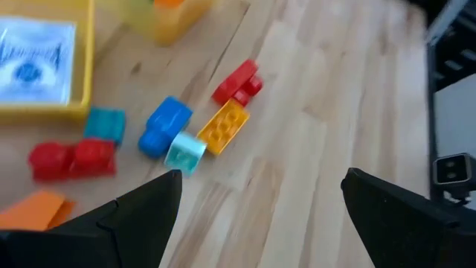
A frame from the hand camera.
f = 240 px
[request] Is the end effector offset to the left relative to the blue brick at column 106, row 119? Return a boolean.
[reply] false
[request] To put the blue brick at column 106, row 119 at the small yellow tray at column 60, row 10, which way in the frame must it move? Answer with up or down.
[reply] up
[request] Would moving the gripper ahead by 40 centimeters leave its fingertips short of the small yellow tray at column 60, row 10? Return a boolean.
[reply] false
